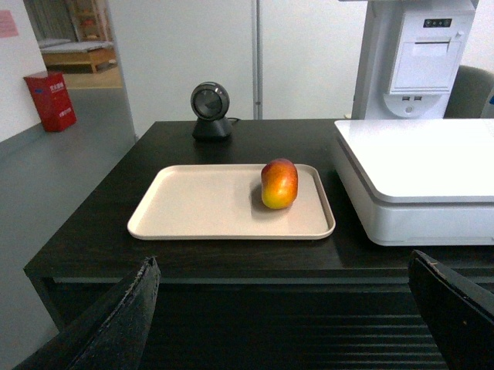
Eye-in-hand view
**What is the Euclidean distance from the gripper fingertips to the mango?
a: 70.3 centimetres
b: 37.5 centimetres**
b

**By how much, and which way, is the flat beige tray off to the side of the gripper?
a: 9.5 centimetres right
b: 9.5 centimetres left**
b

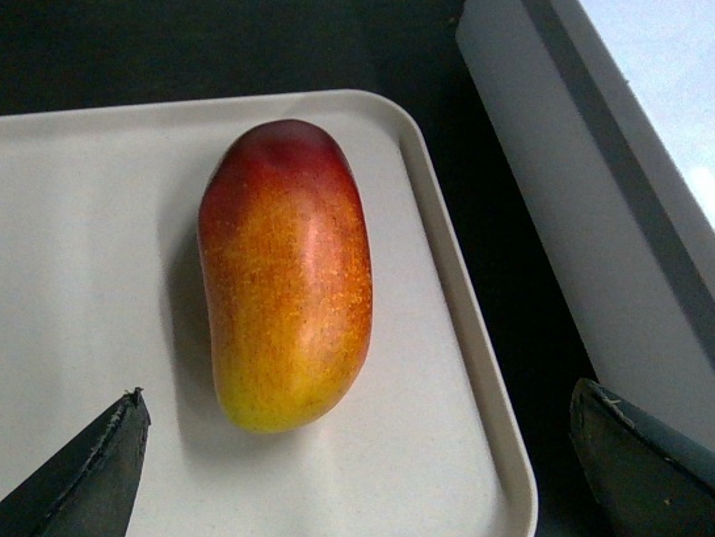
**What is the Euclidean distance from the gripper fingertips to the white scale?
a: 7.1 centimetres
b: 4.3 centimetres
c: 11.6 centimetres
d: 19.1 centimetres**
c

**By how much, and which way, is the dark red mango off to the side of the gripper? [centimetres]**
1.6 centimetres left.

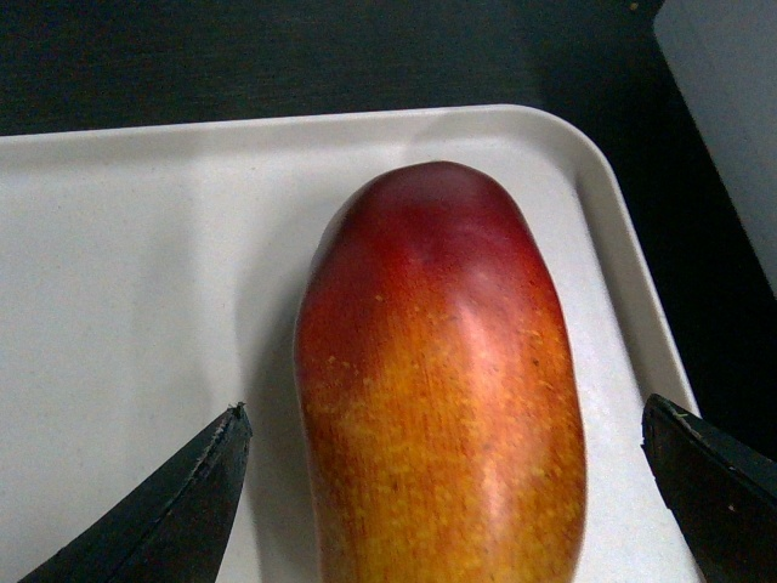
**What is the Euclidean distance from the gripper fingertips to the beige tray?
a: 16.6 centimetres
b: 11.6 centimetres**
b

